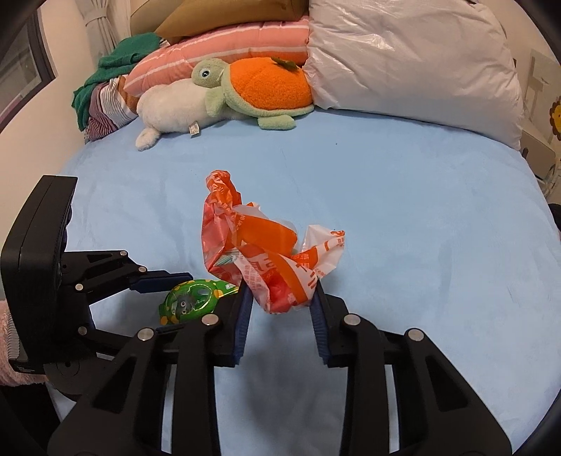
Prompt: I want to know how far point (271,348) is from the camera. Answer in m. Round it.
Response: That's 0.15 m.

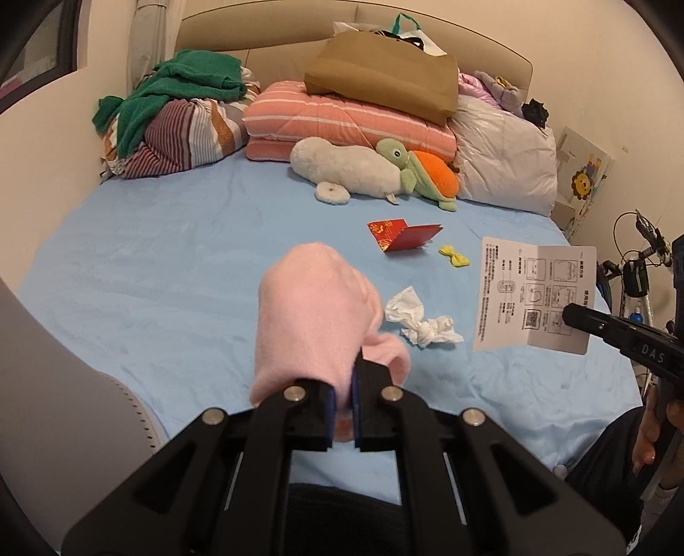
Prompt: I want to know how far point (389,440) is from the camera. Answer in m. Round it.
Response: That's 0.06 m.

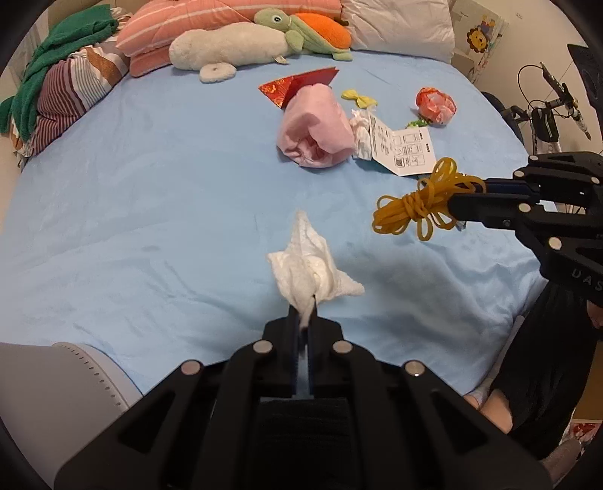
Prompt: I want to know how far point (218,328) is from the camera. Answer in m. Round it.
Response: That's 0.23 m.

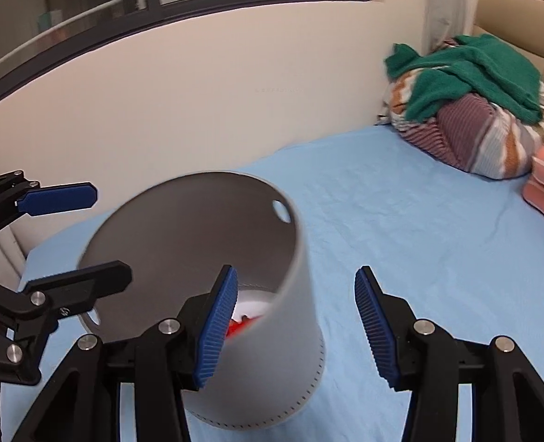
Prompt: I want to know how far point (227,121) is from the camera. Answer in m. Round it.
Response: That's 0.84 m.

